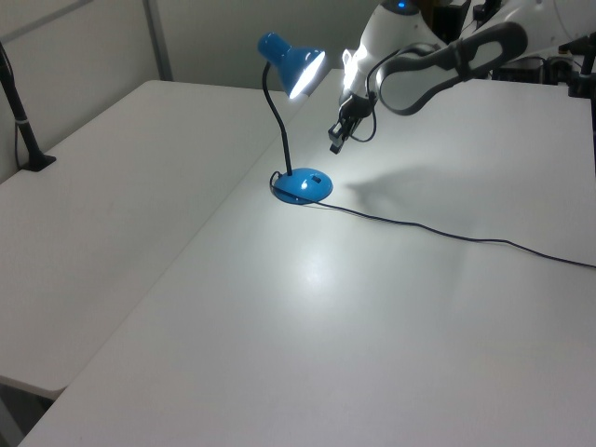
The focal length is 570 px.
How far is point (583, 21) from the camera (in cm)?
83.4
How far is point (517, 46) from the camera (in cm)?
86.8
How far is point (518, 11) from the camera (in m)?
0.863
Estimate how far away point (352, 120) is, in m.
1.188
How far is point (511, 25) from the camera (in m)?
0.860
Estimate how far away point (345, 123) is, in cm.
117.1
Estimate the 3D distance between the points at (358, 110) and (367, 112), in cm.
2.3
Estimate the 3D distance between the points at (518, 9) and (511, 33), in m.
0.039
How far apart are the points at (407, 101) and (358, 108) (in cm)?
18.4
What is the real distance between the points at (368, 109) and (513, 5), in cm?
35.2
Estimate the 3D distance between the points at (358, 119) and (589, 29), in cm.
47.6
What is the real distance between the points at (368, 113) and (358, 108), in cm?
3.0
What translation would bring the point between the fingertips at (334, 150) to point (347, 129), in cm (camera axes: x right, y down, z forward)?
2.3, -3.4, -7.3
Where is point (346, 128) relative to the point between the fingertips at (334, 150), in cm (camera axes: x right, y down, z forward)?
2.1, -3.5, -7.6
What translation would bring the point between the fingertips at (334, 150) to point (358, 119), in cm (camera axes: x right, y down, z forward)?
4.7, -5.6, -7.2
